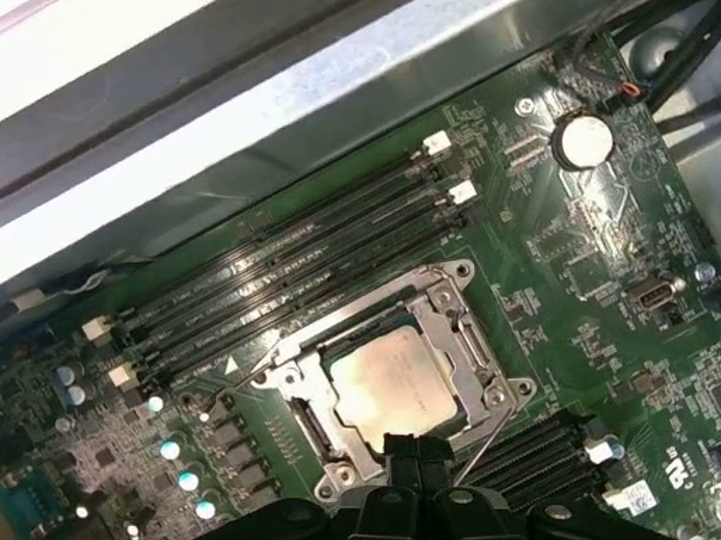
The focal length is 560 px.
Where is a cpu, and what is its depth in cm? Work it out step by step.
Location: (393, 387)
Opposite edges: (339, 416), (438, 366)
Apparent size = √((438 - 339)² + (416 - 366)²) = 111 px
Actual size ≈ 4.6 cm
Distance = focal length × actual size / apparent size = 560 × 4.6 / 111 = 23.2 cm
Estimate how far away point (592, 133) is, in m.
0.22
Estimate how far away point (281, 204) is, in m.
0.23
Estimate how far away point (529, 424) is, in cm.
23.5
